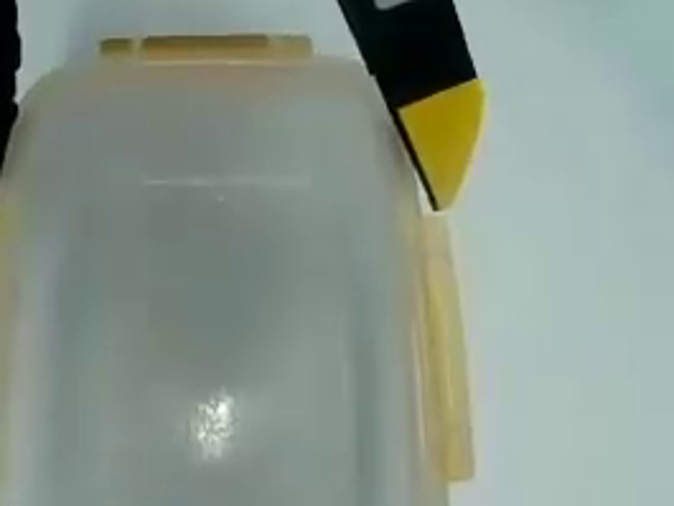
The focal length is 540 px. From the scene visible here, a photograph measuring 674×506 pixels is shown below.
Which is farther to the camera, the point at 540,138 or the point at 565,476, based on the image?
the point at 540,138

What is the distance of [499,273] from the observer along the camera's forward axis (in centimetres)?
21.5

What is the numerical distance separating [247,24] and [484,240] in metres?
0.152

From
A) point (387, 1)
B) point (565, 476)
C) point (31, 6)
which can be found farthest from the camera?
point (31, 6)

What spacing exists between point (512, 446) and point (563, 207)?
112mm

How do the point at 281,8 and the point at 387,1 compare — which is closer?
the point at 387,1

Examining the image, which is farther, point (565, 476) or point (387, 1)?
point (565, 476)

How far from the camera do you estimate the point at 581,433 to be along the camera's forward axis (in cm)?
19.4

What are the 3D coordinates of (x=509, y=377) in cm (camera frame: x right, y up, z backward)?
(6.9, -4.6, -19.7)

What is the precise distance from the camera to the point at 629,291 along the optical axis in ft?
0.746

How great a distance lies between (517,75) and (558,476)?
0.649ft

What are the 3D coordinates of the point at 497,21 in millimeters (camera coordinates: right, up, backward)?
(102, 135, -289)

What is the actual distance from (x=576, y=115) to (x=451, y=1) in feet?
0.682

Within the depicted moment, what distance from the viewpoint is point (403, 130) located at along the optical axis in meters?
0.114

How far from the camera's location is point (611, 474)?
0.623 ft

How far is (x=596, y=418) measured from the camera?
0.198m

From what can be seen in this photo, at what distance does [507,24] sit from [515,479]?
0.243 meters

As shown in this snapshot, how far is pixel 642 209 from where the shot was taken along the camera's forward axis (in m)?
0.251

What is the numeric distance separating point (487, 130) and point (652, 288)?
0.366 ft

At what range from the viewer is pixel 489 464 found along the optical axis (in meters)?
0.182

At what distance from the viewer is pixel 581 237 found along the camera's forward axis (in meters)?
0.233

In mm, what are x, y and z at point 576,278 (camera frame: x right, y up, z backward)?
(108, -10, -223)

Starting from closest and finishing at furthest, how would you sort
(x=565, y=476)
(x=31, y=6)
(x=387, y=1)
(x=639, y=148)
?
(x=387, y=1)
(x=565, y=476)
(x=31, y=6)
(x=639, y=148)
